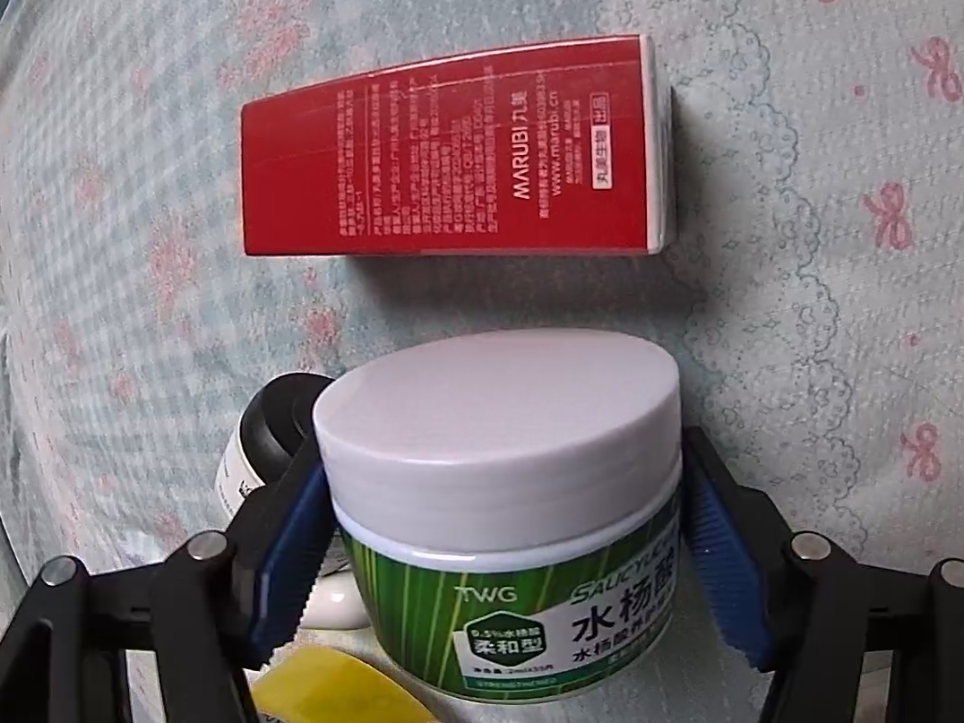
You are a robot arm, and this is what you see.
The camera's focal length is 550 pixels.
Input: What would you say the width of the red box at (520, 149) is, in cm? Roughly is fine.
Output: roughly 4 cm
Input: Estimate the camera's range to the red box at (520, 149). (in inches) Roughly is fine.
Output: roughly 4 in
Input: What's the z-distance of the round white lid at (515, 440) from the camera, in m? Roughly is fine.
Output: roughly 0.08 m
